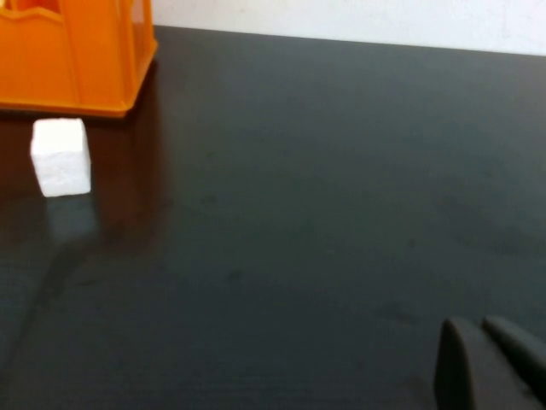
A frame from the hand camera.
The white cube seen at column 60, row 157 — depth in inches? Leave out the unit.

12.0

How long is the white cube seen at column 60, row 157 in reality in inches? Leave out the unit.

1.8

